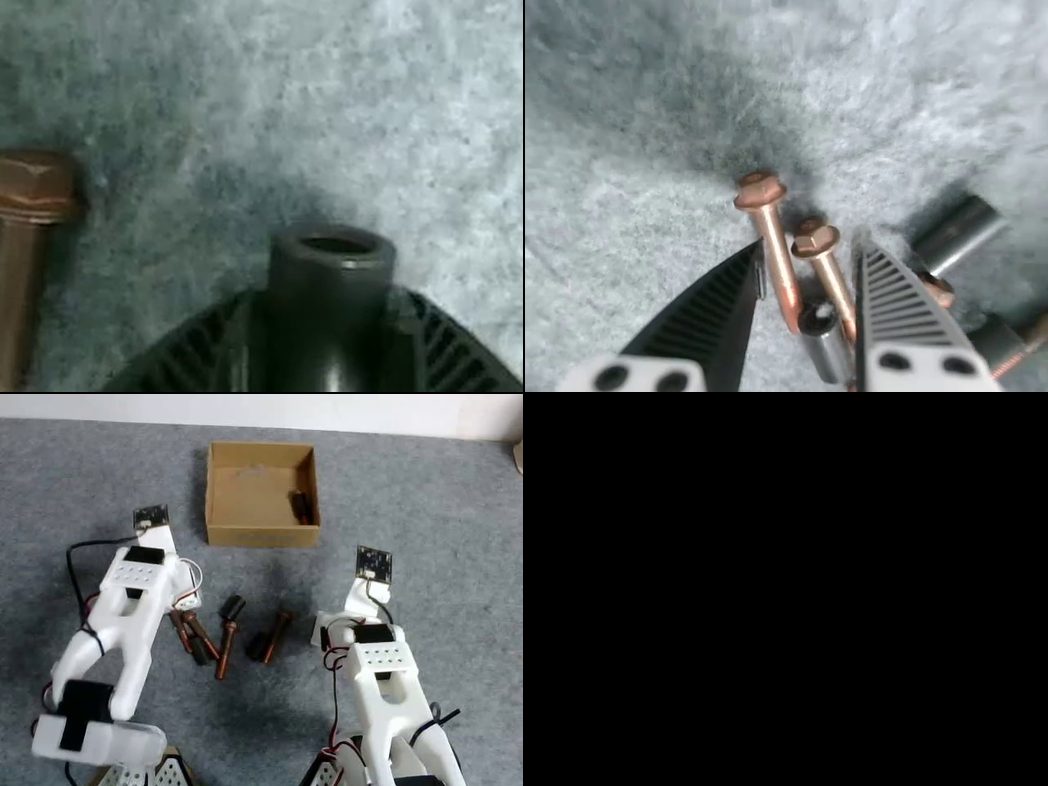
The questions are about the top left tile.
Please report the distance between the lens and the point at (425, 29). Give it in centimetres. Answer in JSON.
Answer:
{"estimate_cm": 13.5}
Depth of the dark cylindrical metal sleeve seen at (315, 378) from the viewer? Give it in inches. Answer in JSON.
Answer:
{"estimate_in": 4.6}
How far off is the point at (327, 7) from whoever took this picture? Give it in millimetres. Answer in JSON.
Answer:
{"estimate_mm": 139}
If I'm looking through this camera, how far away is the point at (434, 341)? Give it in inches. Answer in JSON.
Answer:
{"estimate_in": 4.3}
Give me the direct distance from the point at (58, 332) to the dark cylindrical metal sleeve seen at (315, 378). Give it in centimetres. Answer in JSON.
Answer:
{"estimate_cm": 6.1}
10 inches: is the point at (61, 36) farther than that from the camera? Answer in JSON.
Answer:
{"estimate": false}
